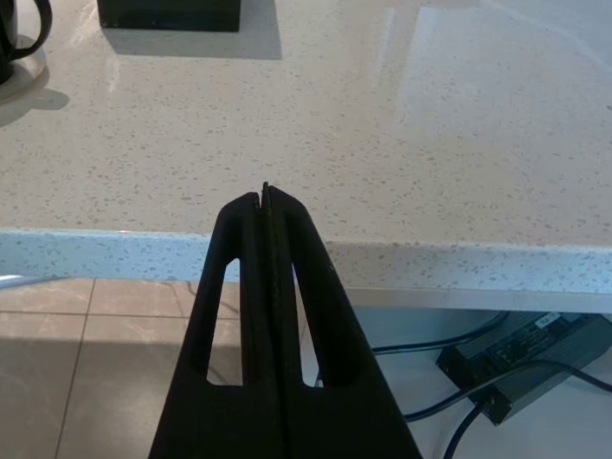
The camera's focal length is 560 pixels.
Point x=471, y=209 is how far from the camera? 14.0 in, roughly.
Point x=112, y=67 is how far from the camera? 16.4 in, roughly.
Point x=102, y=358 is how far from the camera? 48.3 in, roughly.
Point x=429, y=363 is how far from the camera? 28.5 in, roughly.
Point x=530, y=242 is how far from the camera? 13.6 in, roughly.
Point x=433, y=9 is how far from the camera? 21.5 in, roughly.
